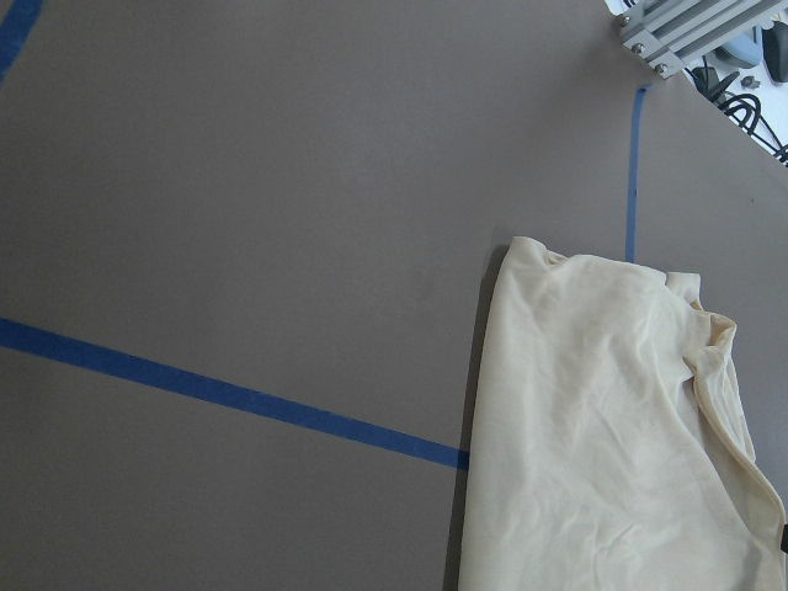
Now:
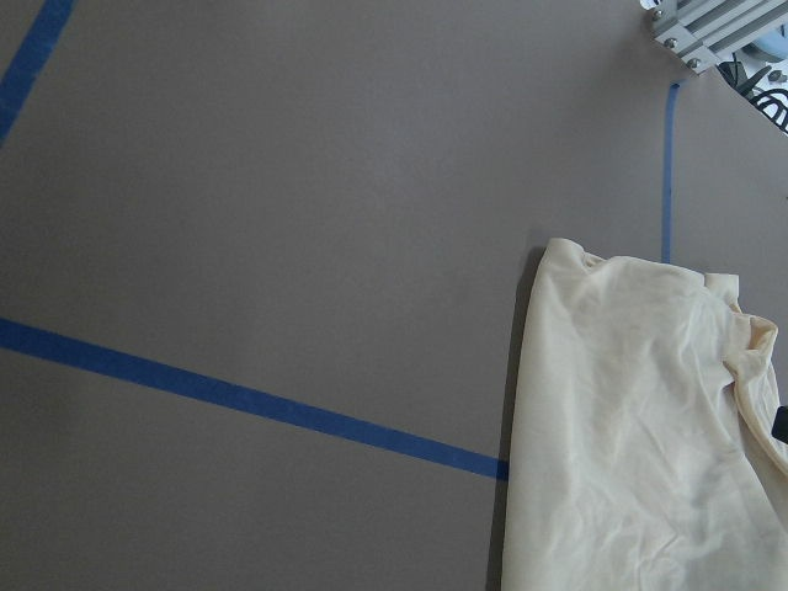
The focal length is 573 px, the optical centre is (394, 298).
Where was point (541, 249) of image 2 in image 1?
[504, 247]
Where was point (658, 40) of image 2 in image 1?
[625, 45]
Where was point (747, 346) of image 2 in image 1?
[707, 343]
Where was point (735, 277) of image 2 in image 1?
[697, 276]
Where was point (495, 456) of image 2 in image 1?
[456, 446]
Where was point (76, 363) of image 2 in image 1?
[42, 353]
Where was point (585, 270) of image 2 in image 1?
[547, 267]
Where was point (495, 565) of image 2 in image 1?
[454, 551]
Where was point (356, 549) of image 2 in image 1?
[316, 534]
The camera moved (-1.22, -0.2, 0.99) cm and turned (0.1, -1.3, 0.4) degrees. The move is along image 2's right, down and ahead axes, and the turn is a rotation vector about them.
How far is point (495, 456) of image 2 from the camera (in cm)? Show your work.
In image 1: (456, 446)
Lens distortion: small
Without the rotation = (456, 446) rotated by (-0.1, 1.3, -0.4) degrees = (470, 447)
Parallax in x = 470 − 495 = -25 px
Pixels from centre = 470 − 394 = 76 px
Depth = (focal length × move right − pixels from centre × move ahead) ÷ parallax = (573 × (-1.22) − 76 × 0.99) ÷ (-25) = (-699.06 − 75.24) ÷ (-25) = -774.3 ÷ (-25) = 31.0 cm
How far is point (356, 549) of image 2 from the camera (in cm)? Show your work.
In image 1: (316, 534)
Lens distortion: small
Without the rotation = (316, 534) rotated by (-0.1, 1.3, -0.4) degrees = (331, 535)
Parallax in x = 331 − 356 = -25 px
Pixels from centre = 331 − 394 = -63 px
Depth = (focal length × move right − pixels from centre × move ahead) ÷ parallax = (573 × (-1.22) − (-63) × 0.99) ÷ (-25) = (-699.06 − (-62.37)) ÷ (-25) = -636.69 ÷ (-25) = 25.5 cm
